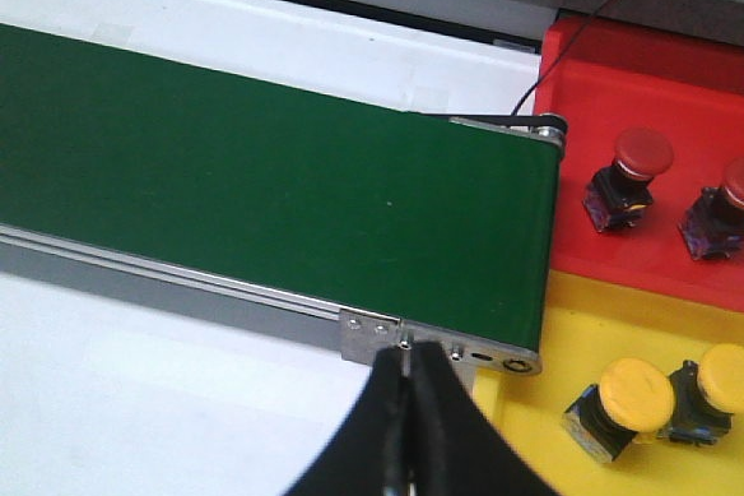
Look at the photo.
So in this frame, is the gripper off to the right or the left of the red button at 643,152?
left
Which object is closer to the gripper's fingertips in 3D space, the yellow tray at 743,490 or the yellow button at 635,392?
the yellow button
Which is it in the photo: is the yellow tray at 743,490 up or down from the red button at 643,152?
down
